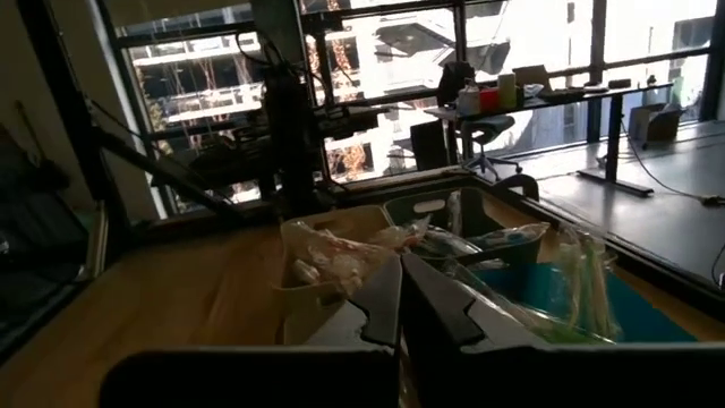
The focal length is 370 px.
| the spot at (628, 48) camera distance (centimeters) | 405.4 |
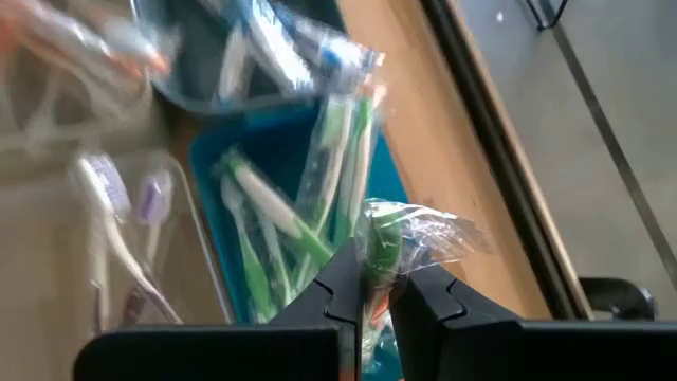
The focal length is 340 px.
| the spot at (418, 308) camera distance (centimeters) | 6.9 |
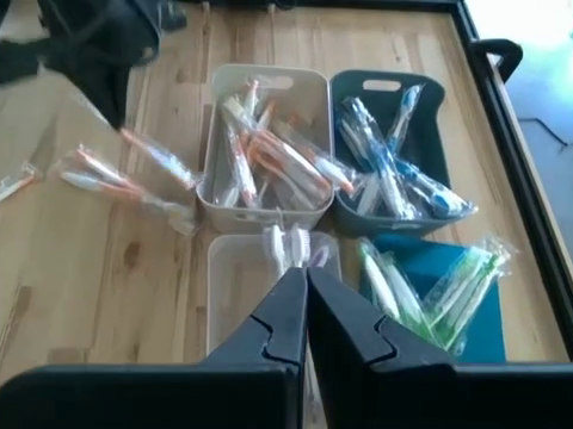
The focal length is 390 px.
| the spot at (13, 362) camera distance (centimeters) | 36.0 |
